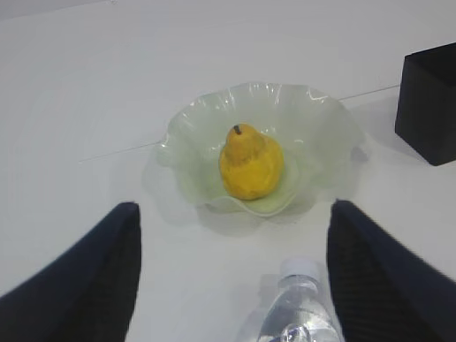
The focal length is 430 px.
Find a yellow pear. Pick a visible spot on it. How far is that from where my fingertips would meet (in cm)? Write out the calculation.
Where the fingertips would meet: pixel (234, 232), depth ≈ 12.0 cm
Yellow pear: pixel (251, 163), depth ≈ 43.1 cm
Ahead = object depth - fingertip depth = 43.1 - 12.0 = 31.1 cm
Right of the fingertips ≈ 2.3 cm
Down from the fingertips ≈ 1.4 cm
Distance = √(ahead² + right² + down²) = √(31.1² + 2.3² + 1.4²) = 31.2 cm
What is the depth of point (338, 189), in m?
0.47
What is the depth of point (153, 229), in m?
0.45
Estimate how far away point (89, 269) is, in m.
0.08
